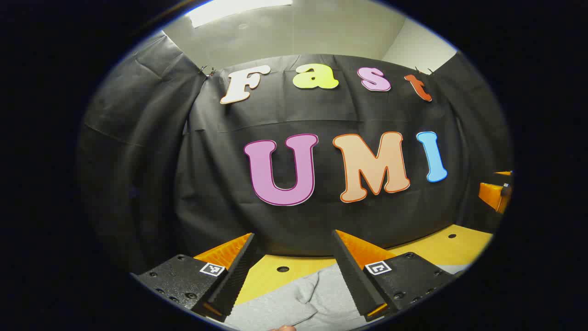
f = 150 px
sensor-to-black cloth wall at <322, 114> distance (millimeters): 596
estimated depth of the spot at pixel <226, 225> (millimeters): 595
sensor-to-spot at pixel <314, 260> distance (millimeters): 542
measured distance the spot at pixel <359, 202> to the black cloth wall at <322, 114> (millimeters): 456
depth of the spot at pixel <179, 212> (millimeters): 544
